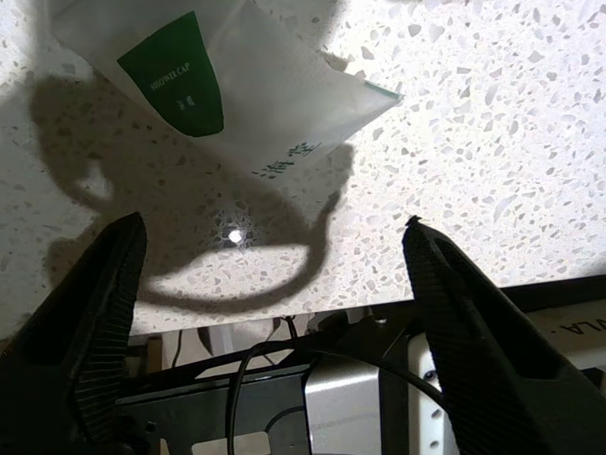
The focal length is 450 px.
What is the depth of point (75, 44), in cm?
13.4
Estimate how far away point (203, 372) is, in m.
0.31
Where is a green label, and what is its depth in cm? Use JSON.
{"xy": [168, 67], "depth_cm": 11.6}
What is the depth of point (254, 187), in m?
0.17
